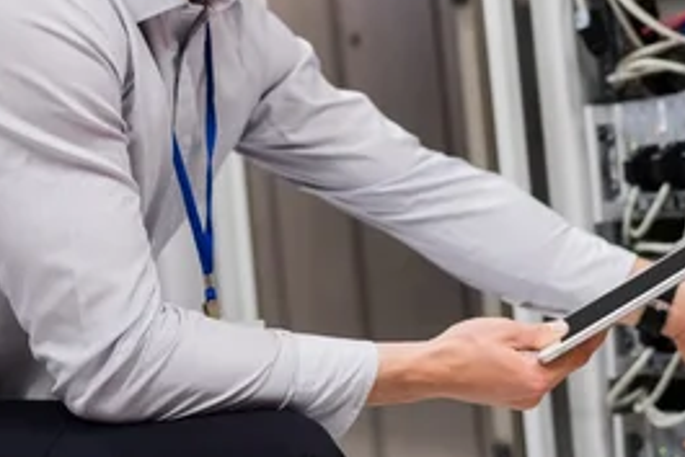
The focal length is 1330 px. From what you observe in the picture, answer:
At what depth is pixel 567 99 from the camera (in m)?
1.94

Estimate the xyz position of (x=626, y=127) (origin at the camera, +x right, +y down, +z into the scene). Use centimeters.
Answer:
(40, -14, 186)

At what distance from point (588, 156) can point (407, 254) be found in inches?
14.6

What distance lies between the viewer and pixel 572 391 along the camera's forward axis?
199 centimetres

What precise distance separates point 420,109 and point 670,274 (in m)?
0.96

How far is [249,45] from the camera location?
1.46m

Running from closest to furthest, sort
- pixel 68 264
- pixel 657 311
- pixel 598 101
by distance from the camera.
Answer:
pixel 68 264 → pixel 657 311 → pixel 598 101

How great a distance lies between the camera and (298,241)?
218cm

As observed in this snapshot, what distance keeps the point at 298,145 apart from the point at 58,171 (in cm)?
51

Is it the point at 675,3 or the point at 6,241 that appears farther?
the point at 675,3

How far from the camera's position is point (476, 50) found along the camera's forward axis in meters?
2.03

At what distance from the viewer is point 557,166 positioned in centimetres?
197

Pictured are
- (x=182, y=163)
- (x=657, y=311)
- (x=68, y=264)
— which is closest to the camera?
(x=68, y=264)

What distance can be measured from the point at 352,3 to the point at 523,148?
411 mm

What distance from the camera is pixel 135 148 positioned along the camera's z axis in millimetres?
1254

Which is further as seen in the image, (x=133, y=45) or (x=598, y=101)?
(x=598, y=101)

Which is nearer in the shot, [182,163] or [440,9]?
[182,163]

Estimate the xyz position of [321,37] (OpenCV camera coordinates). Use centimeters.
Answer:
(-3, -32, 219)

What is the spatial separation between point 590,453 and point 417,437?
0.33 metres

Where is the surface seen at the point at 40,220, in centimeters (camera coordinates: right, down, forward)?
(-24, -1, 106)

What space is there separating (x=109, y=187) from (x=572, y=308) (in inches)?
23.9

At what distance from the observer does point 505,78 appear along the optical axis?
1.99 meters

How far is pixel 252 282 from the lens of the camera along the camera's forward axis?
2.14 metres
